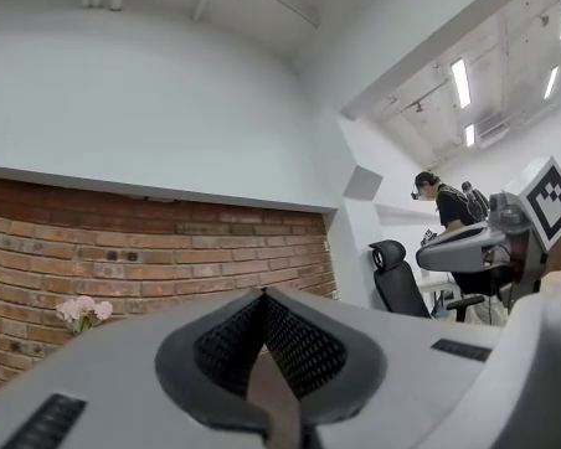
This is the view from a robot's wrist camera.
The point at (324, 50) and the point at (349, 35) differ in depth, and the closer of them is the point at (349, 35).
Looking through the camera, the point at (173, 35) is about 77.1cm away.
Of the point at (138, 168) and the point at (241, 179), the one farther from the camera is the point at (241, 179).
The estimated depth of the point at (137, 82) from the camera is 58.4cm.
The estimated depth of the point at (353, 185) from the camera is 118.4cm.
